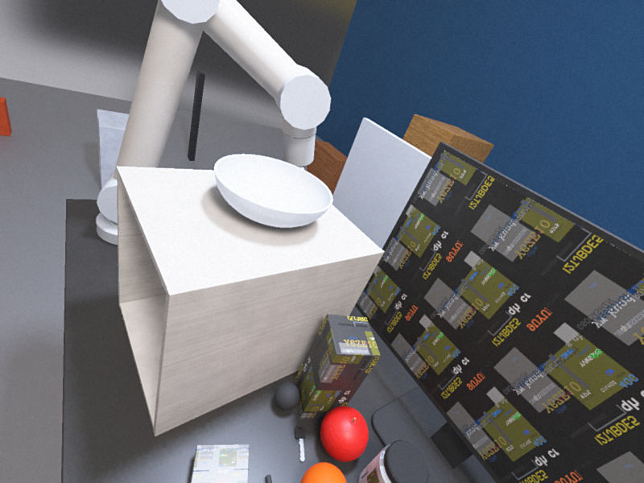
Question: What is the depth value of the point at (224, 394)?
(1) 751 mm
(2) 481 mm
Answer: 2

Question: Quick one: depth of the key at (300, 437)?
(1) 994 mm
(2) 247 mm
(3) 1992 mm
(4) 496 mm
Answer: 4

Question: When you look at this photo, can you tell me which of the two, the box at (336, 365) or the bowl at (271, 190), is positioned farther away from the camera that took it?
(1) the box
(2) the bowl
Answer: 2

Question: Estimate depth: the point at (101, 220).
(1) 1282 mm
(2) 698 mm
Answer: 2

Question: What is the distance between the camera and the ball at (286, 396)?
(1) 2722 mm
(2) 887 mm
(3) 1554 mm
(4) 506 mm
Answer: 4

